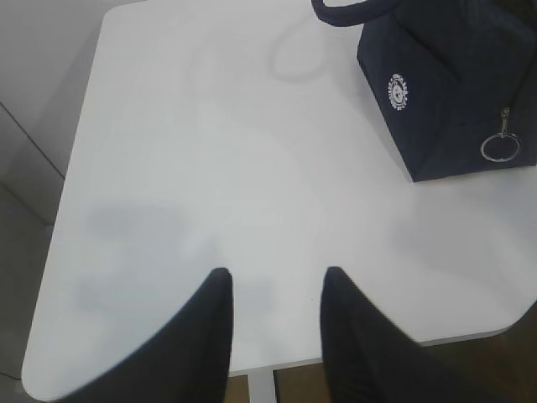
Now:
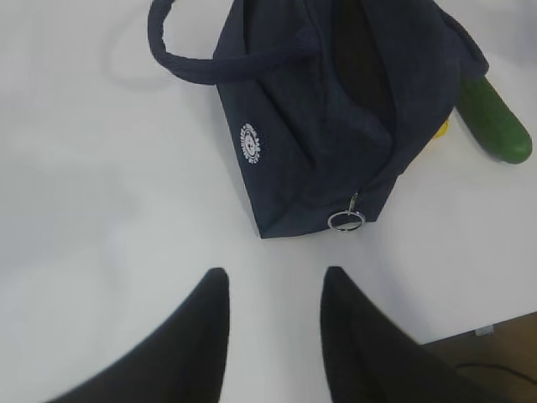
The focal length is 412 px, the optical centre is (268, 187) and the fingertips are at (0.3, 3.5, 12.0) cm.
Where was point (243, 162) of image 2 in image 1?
[392, 114]
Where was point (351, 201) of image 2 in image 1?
[503, 122]
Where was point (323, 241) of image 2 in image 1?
[478, 185]
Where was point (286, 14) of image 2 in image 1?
out of view
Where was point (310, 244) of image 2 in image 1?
[463, 187]
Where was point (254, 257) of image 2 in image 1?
[407, 199]
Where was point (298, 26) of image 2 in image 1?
out of view
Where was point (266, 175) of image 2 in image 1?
[414, 114]
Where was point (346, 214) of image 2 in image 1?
[500, 137]
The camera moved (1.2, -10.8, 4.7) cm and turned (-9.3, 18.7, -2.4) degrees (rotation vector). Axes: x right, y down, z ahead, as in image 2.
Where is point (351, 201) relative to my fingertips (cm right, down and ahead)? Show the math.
Same point in image 1: (503, 122)
Lens distortion: small
With the camera's turn undone = (503, 122) rotated by (9.3, -18.7, 2.4) degrees = (356, 69)
Disparity in y = 69 - 201 = -132 px
Pixels from centre = 69 - 187 = -118 px
Depth = (focal length * move down - pixels from centre * move ahead) / disparity = (412 * (-10.8) - (-118) * 4.7) / (-132) = (-4449.6 - (-554.6)) / (-132) = -3895 / (-132) = 29.5 cm
Right of the camera = (x - centre x) * depth / focal length = (351 - 268) * 29.5 / 412 = 5.9 cm
Down from the camera = (y - centre y) * depth / focal length = (201 - 187) * 29.5 / 412 = 1.0 cm
From the fingertips = (right, down, depth) - fingertips = (5.9, 1.0, 29.5) - (0.3, 3.5, 12.0) = (5.6, -2.5, 17.5) cm
Between the fingers? no
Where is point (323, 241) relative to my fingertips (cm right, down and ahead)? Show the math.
Same point in image 1: (478, 185)
Lens distortion: small
With the camera's turn undone = (478, 185) rotated by (9.3, -18.7, 2.4) degrees = (331, 126)
Disparity in y = 126 - 241 = -115 px
Pixels from centre = 126 - 187 = -61 px
Depth = (focal length * move down - pixels from centre * move ahead) / disparity = (412 * (-10.8) - (-61) * 4.7) / (-115) = (-4449.6 - (-286.7)) / (-115) = -4162.9 / (-115) = 36.2 cm
Right of the camera = (x - centre x) * depth / focal length = (323 - 268) * 36.2 / 412 = 4.8 cm
Down from the camera = (y - centre y) * depth / focal length = (241 - 187) * 36.2 / 412 = 4.7 cm
From the fingertips = (right, down, depth) - fingertips = (4.8, 4.7, 36.2) - (0.3, 3.5, 12.0) = (4.5, 1.2, 24.2) cm
Between the fingers? no
